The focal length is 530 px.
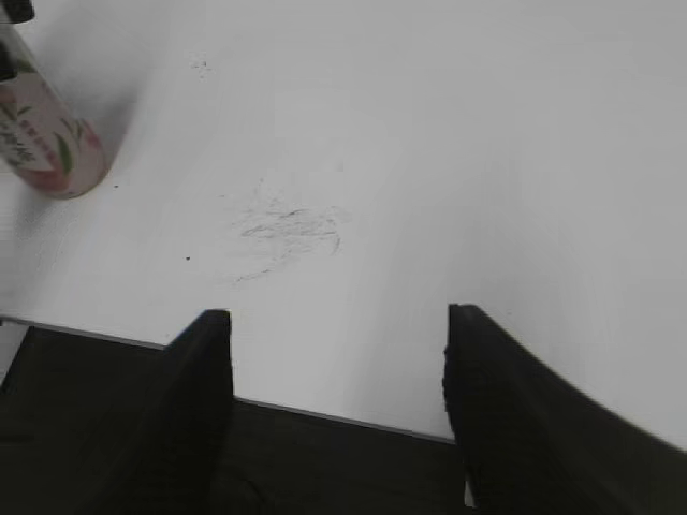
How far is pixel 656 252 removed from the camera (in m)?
0.38

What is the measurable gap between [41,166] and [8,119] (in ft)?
0.17

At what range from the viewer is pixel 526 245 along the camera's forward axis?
1.262ft

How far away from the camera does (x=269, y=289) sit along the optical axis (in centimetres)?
37.8

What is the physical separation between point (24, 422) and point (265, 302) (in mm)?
1027

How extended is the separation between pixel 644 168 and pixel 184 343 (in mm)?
412

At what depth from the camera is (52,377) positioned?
3.796ft

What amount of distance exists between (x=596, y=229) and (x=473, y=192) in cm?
9.1

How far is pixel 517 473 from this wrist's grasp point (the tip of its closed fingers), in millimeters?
51

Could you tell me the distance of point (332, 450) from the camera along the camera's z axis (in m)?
1.08

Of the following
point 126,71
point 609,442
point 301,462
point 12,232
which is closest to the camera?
point 609,442

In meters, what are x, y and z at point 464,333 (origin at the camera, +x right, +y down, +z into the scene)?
(0.023, 0.019, 0.104)

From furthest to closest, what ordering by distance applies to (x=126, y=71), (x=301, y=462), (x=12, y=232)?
1. (x=301, y=462)
2. (x=126, y=71)
3. (x=12, y=232)

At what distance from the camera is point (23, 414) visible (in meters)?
1.12

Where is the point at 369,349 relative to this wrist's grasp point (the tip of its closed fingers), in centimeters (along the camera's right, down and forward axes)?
(1.7, 5.0, 23.3)

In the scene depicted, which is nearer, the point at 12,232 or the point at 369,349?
the point at 369,349

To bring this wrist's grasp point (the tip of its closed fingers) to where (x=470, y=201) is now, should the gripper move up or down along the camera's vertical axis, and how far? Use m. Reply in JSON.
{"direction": "up", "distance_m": 0.054}

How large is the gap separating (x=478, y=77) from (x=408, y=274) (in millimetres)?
198

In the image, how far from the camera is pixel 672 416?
0.33 metres

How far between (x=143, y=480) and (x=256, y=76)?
1.462 ft

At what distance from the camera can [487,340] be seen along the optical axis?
99 millimetres

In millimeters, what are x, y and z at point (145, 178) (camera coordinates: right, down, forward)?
(-162, -48, 427)

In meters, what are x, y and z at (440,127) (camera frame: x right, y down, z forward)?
(0.079, -0.092, 0.438)

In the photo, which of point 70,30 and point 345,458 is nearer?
point 70,30

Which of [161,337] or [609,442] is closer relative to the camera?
[609,442]

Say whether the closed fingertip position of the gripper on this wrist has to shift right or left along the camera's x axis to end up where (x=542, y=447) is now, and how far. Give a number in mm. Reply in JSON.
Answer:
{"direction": "right", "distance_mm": 27}

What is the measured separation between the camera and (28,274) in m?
0.39
